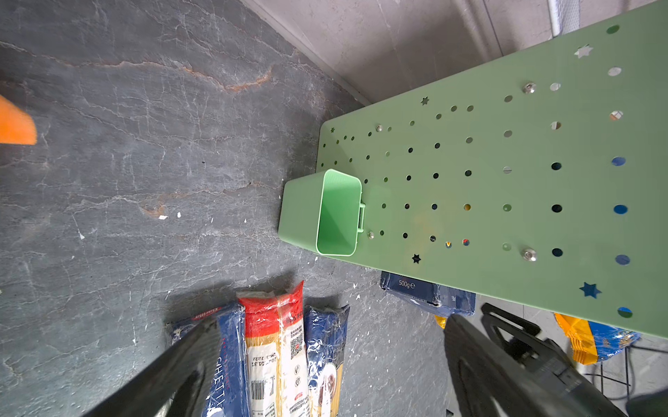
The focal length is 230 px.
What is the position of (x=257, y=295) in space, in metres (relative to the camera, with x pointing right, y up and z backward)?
(-0.098, -0.117, -0.300)

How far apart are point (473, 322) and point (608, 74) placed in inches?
25.83

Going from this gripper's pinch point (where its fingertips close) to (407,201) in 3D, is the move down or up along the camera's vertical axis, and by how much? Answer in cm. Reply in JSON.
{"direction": "up", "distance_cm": 4.8}

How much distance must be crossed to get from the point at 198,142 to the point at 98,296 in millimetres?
162

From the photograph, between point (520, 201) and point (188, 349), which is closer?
point (188, 349)

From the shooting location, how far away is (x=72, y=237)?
198 mm

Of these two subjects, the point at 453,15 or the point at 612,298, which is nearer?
the point at 612,298

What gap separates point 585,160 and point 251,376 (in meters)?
0.376

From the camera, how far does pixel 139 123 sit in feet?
0.755

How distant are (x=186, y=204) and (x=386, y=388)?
0.532m

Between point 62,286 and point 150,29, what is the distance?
236 mm

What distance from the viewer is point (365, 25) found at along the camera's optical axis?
1.133 ft

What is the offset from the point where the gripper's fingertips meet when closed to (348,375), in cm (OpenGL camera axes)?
(2.7, -25.3, -33.2)

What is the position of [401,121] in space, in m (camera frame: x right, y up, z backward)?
(0.080, 0.085, -0.278)

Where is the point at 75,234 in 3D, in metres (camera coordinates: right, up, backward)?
(-0.221, -0.030, -0.199)

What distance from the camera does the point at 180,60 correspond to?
0.255m

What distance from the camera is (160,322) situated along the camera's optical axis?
23.9 cm

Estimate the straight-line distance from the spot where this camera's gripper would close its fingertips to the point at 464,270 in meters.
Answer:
0.165

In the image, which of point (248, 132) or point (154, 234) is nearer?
point (154, 234)

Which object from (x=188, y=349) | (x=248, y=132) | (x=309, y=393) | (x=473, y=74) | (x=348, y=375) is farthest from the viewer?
(x=348, y=375)

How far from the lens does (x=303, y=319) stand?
35.7cm

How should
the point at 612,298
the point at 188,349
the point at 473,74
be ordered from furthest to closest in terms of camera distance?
1. the point at 473,74
2. the point at 612,298
3. the point at 188,349

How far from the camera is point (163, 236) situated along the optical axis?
241 mm

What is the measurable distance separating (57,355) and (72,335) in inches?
0.58

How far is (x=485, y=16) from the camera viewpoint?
306 mm

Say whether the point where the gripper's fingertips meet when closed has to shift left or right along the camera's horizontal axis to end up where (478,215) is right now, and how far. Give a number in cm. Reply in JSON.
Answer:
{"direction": "right", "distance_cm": 12.9}

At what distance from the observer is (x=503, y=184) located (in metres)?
0.198
